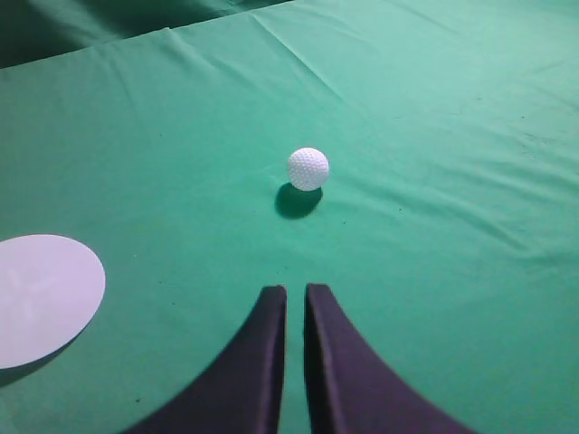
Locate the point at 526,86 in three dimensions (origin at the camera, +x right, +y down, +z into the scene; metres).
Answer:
(0.280, -0.136, 0.531)

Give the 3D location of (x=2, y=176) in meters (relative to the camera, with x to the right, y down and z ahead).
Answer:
(-0.287, -0.025, 0.448)

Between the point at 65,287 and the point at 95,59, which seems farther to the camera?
the point at 95,59

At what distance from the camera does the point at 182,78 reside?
57.5cm

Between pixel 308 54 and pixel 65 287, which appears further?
pixel 308 54

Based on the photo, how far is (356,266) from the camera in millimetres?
357

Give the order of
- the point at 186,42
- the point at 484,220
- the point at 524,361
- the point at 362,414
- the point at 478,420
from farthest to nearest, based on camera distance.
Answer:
the point at 186,42 > the point at 484,220 > the point at 524,361 > the point at 478,420 > the point at 362,414

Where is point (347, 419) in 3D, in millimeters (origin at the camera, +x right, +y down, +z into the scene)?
(8, 31, 63)

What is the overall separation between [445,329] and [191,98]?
1.268ft

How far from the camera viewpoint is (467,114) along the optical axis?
1.626ft

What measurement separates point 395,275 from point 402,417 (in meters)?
0.295

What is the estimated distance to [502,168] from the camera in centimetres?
43.1

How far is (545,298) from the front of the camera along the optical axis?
13.03 inches

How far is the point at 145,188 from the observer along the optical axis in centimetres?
43.0

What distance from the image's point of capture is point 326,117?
19.84 inches

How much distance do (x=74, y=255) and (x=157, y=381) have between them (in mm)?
135

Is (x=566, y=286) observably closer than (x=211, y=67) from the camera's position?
Yes

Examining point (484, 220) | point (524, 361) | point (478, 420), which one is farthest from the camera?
point (484, 220)

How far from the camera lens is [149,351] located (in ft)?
1.027

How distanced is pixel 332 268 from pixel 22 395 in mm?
231

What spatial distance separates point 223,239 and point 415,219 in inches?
6.64

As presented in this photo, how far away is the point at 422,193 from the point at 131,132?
1.042 ft

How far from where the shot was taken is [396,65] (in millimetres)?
579
